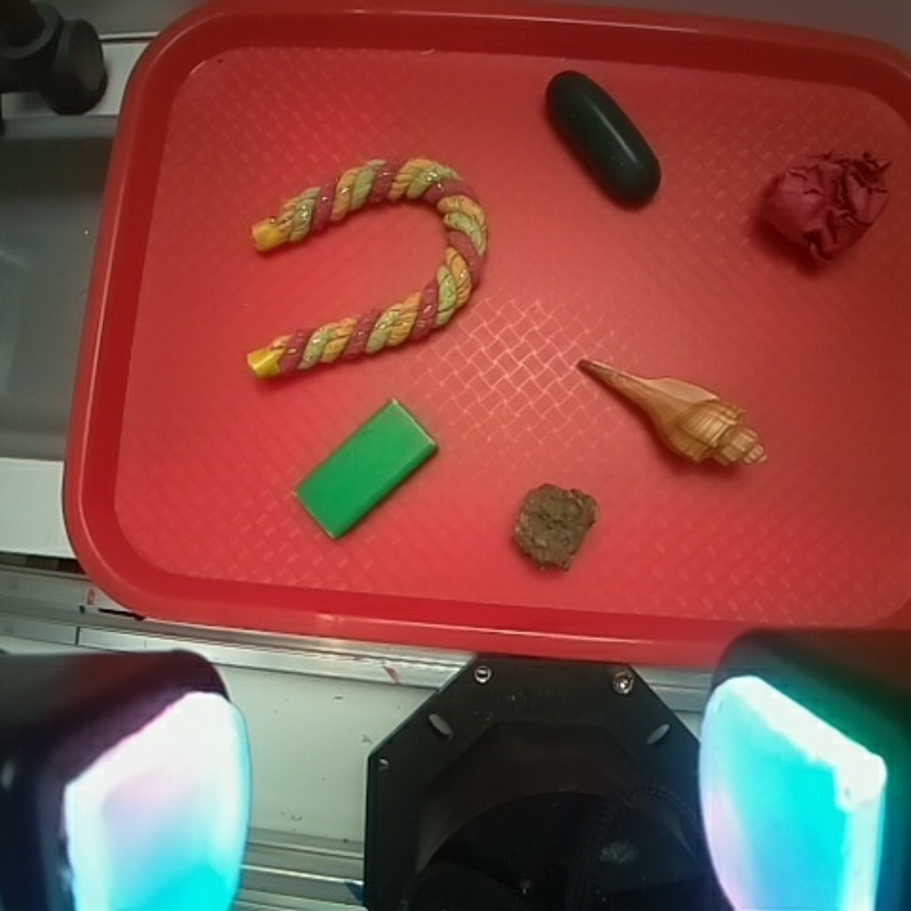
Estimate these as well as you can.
The red paper is approximately 0.04m in width.
A string stretched from the tray seen at x=503, y=593 to the red paper seen at x=820, y=204 would measure 0.22m.
From where the picture was taken, the tray is about 0.28m away.
